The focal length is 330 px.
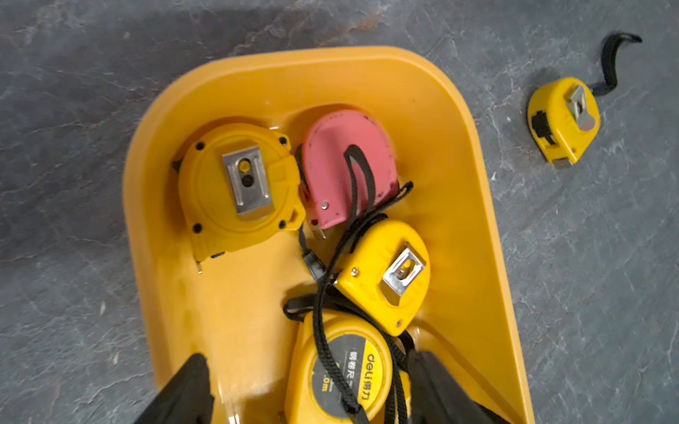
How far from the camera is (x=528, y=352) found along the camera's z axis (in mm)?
281

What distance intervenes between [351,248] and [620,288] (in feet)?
0.915

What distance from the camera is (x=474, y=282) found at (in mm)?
192

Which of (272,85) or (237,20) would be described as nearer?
(272,85)

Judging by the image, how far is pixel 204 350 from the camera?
17.1 centimetres

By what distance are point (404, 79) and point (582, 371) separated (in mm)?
282

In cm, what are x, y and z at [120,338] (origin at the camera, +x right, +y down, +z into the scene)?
(-11.1, 6.0, 16.3)

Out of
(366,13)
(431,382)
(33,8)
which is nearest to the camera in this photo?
(431,382)

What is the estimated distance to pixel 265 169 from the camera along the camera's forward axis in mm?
163

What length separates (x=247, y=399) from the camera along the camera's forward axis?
0.185 meters

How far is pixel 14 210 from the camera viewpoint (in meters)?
0.143

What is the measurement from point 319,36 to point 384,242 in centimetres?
12.9

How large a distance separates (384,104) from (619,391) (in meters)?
0.321

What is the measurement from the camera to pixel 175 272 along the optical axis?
141 mm

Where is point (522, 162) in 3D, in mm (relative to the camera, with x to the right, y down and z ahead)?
(145, -38, 284)

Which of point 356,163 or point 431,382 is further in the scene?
point 356,163

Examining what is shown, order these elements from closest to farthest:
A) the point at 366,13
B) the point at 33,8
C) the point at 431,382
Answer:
the point at 431,382 → the point at 33,8 → the point at 366,13

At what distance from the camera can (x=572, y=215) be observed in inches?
12.07

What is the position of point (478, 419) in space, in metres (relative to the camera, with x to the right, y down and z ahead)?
(0.028, 0.040, 0.076)

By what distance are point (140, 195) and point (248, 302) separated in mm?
94

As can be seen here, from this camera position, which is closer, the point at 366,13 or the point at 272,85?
the point at 272,85

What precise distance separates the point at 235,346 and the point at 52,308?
91 millimetres

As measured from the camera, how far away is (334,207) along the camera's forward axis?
0.184 meters
